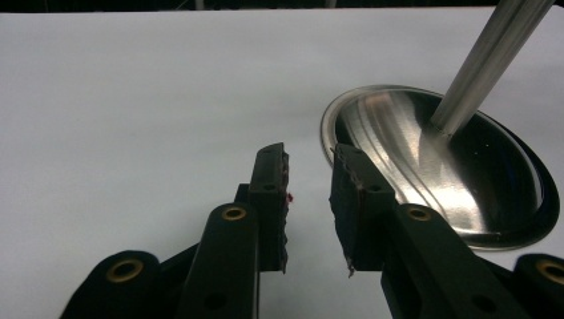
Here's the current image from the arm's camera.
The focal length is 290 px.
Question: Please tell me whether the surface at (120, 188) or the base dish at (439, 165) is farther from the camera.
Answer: the base dish at (439, 165)

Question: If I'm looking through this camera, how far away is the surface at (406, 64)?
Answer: 279 mm

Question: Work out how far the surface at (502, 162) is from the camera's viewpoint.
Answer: 181 mm

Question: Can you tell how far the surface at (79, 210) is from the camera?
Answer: 132 mm

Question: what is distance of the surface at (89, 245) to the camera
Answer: 122 mm

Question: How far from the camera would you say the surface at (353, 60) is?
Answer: 271 mm

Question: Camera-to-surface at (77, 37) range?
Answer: 244 mm

